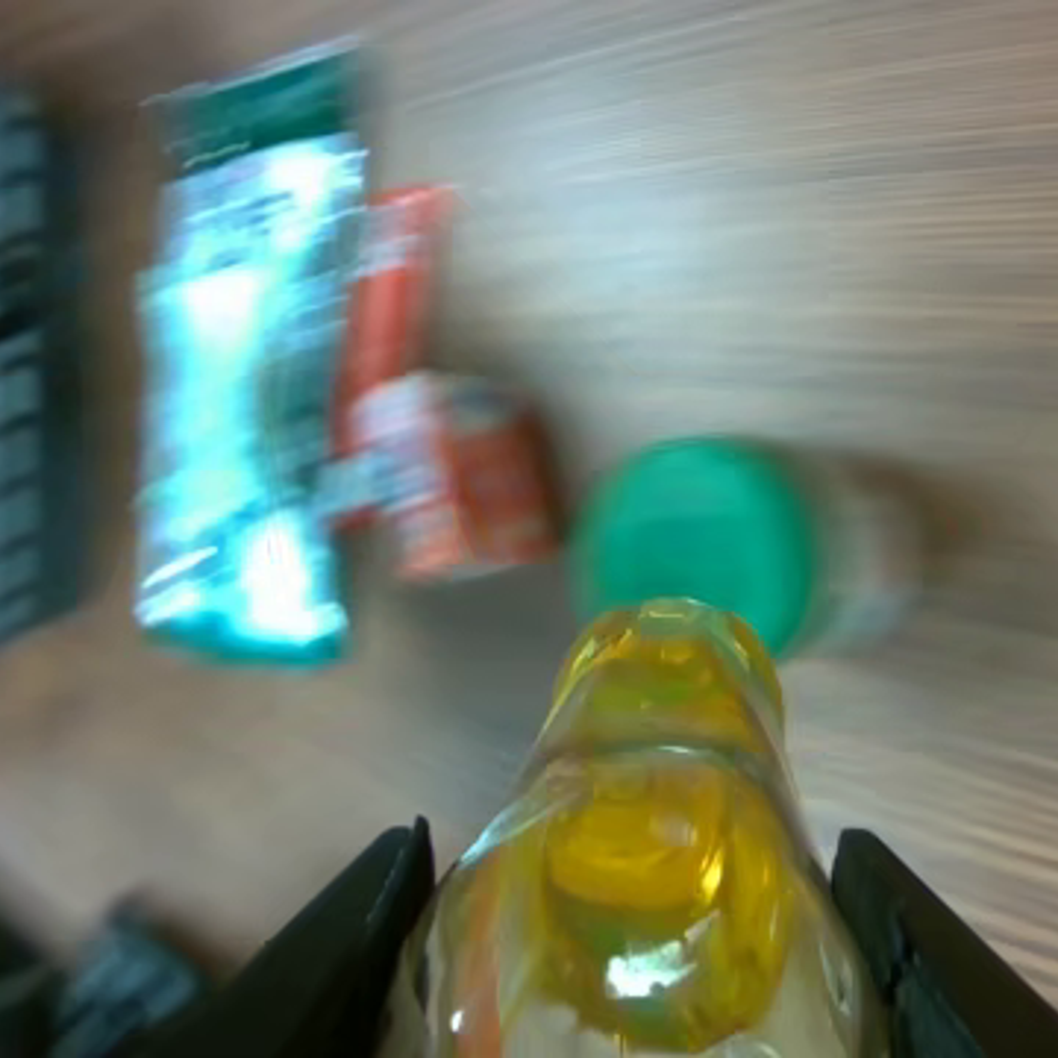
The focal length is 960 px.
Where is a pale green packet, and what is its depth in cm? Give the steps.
Pixel: (245, 280)
Endpoints: (234, 658), (258, 71)
Size in pixels = √((258 - 234)² + (658 - 71)²) = 587 px
True size ≈ 29.4 cm
Depth = focal length · true size / size in pixels = 960 · 29.4 / 587 = 48.1 cm
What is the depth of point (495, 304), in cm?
39.5
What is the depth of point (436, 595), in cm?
41.9
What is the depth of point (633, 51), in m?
0.353
